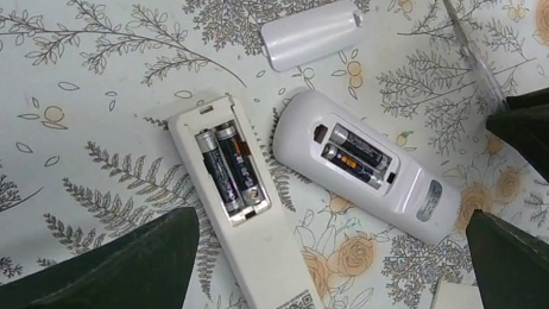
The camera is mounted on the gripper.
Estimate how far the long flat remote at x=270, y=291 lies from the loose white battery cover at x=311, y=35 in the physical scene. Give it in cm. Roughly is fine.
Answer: about 14 centimetres
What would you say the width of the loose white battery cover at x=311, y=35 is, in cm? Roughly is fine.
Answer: about 3 centimetres
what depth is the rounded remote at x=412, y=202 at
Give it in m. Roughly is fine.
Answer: about 0.29 metres
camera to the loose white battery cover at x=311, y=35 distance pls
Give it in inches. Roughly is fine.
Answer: about 10 inches
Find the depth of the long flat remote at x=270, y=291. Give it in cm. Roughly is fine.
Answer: about 25 centimetres
